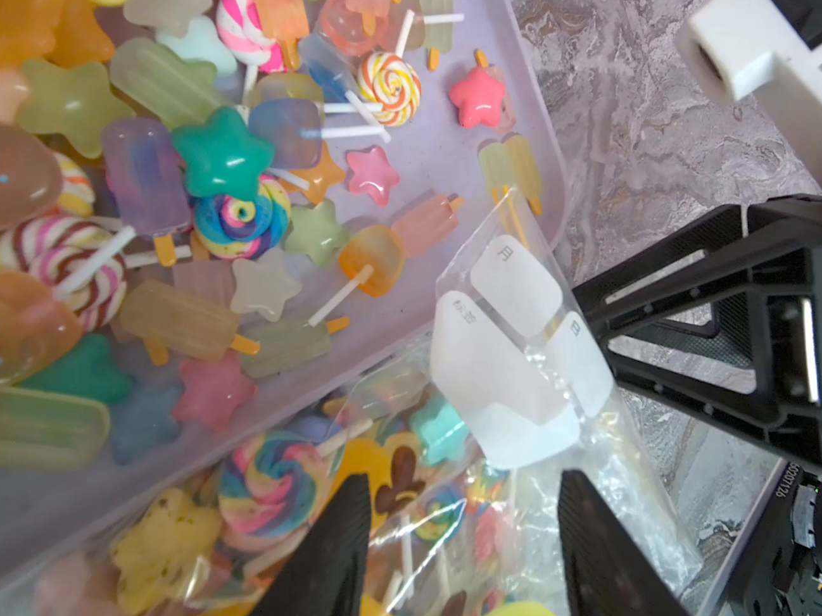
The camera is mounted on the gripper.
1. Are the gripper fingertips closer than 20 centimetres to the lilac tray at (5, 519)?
yes
